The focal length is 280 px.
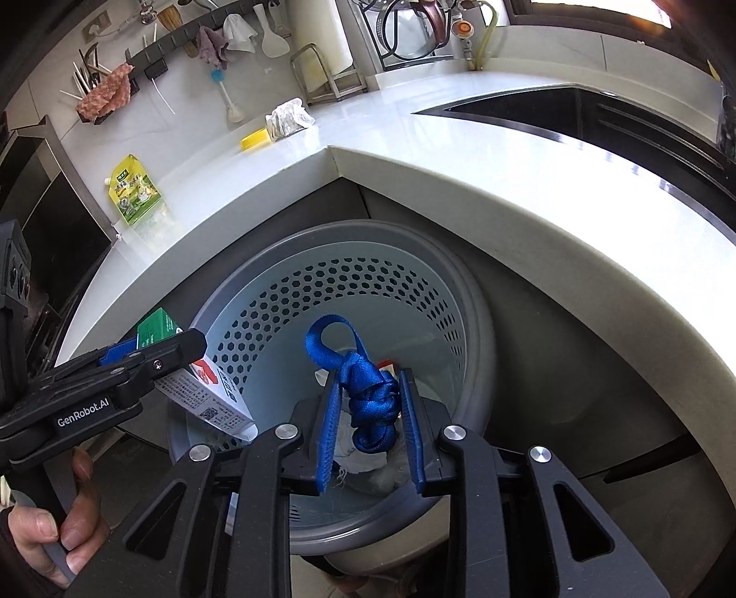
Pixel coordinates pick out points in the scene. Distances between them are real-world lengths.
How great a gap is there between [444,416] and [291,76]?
87.6cm

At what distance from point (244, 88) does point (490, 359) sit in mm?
843

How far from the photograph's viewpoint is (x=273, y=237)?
272 millimetres

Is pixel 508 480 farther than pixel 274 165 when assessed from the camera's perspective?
No

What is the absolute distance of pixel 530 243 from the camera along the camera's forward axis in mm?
104

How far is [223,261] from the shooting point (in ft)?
0.84

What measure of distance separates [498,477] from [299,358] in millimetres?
316

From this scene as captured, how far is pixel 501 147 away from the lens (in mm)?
138

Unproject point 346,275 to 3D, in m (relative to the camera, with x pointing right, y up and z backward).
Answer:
(-0.025, 0.040, -0.295)

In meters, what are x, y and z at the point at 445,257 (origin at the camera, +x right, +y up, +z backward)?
(0.051, 0.038, -0.184)

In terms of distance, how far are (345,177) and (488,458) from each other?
0.26m

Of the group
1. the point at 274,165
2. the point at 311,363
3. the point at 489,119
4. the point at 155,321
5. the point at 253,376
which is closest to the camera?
the point at 155,321

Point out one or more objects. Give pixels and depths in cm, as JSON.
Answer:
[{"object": "knotted strap", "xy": [368, 391], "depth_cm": 10.9}]

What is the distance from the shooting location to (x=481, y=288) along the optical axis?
0.590ft

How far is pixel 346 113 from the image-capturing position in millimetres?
349

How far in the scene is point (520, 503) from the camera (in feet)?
0.19

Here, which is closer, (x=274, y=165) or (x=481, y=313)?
(x=481, y=313)

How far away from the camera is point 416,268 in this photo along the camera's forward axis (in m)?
0.23
